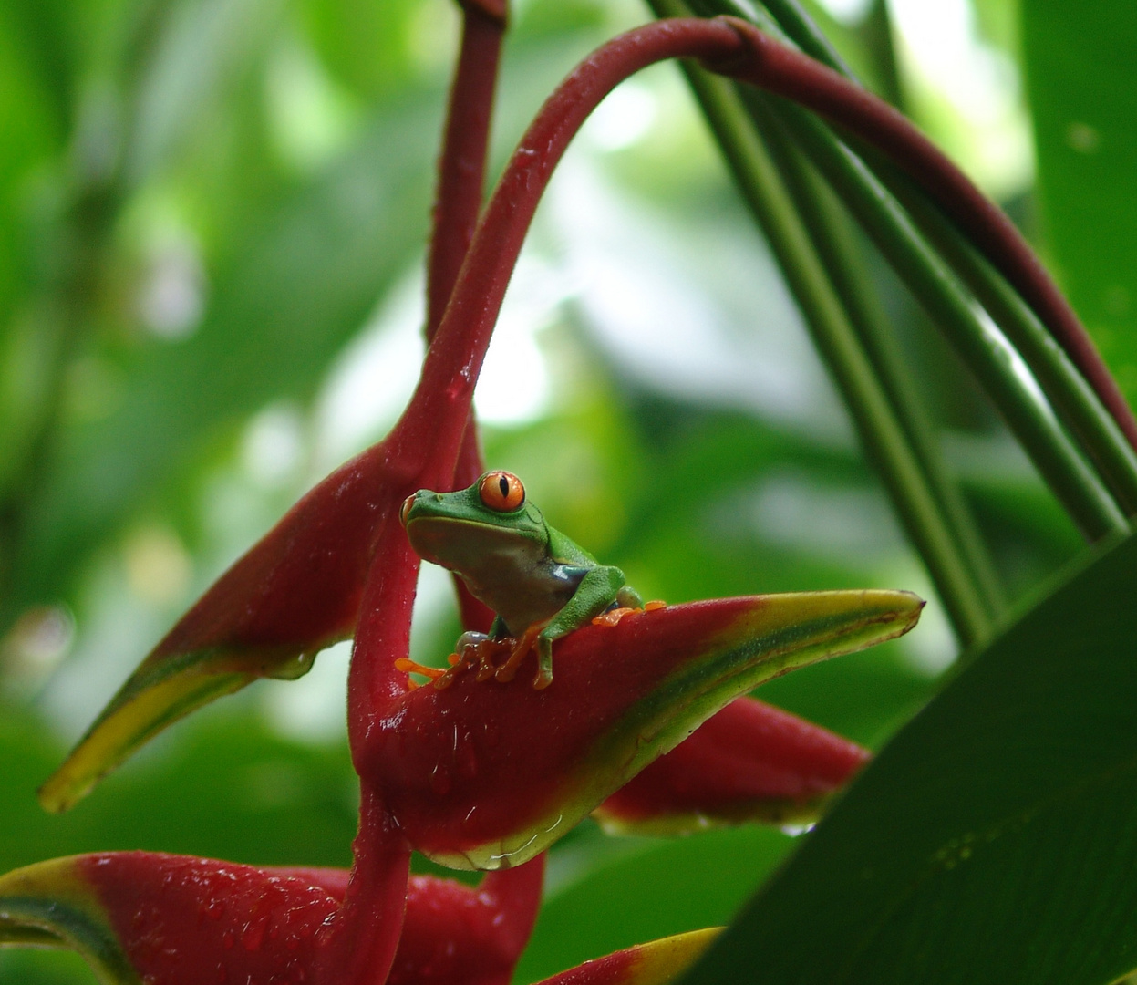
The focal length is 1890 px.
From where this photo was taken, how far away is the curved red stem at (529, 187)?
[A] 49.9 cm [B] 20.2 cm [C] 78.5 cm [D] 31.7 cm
[D] 31.7 cm

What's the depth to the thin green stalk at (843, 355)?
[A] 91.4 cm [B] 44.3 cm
[B] 44.3 cm

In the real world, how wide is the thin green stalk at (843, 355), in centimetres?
0.8 cm.

